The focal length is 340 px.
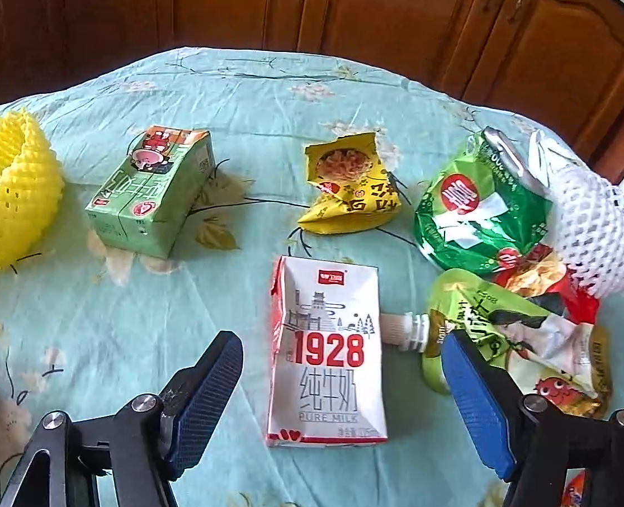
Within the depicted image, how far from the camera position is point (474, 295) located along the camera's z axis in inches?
6.29

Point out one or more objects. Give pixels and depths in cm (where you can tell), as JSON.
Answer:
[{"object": "yellow snack bag", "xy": [353, 186], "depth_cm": 19.8}, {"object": "green carton", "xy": [152, 192], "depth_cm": 17.3}, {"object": "green bag", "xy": [485, 209], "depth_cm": 18.3}, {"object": "yellow foam net", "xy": [1, 198]}, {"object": "light blue flowered cloth", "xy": [255, 103], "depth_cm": 28.8}]

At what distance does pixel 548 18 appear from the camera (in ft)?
1.713

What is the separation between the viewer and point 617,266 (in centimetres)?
13.3

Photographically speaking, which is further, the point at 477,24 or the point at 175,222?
the point at 477,24

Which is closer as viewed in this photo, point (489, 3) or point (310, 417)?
point (310, 417)

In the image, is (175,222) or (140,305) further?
(175,222)

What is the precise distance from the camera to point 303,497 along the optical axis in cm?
12.4

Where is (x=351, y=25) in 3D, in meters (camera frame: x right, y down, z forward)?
(0.087, -0.559, 0.711)

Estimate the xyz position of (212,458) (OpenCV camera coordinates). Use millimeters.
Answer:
(-46, 90, 129)

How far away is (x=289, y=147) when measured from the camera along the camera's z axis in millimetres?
255

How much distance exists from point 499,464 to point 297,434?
2.99 inches

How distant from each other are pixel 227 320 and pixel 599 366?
20.3 cm

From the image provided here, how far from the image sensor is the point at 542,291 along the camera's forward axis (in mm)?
152

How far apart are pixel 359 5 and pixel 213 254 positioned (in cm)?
77.0

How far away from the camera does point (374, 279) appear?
0.532 ft

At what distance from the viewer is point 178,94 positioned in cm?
28.9

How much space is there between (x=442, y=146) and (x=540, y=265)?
16.3cm
